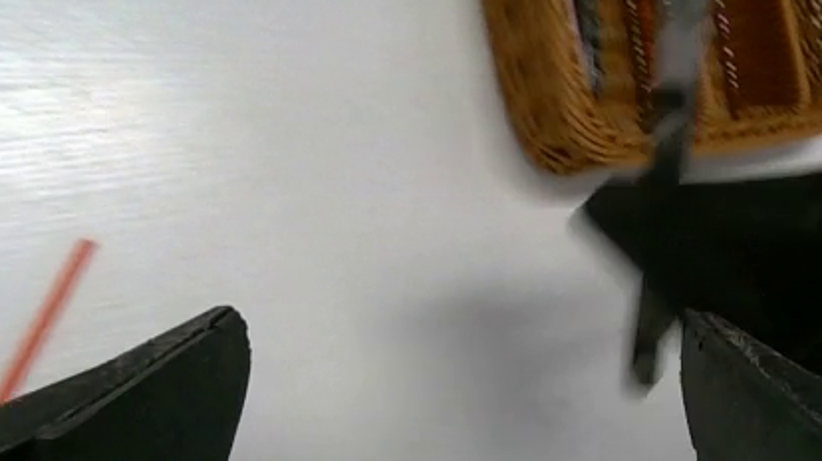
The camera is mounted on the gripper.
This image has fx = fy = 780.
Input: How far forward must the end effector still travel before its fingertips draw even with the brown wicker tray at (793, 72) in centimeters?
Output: 31 cm
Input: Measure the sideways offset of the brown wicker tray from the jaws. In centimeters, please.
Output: right: 19 cm
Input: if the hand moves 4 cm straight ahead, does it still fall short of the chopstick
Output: yes
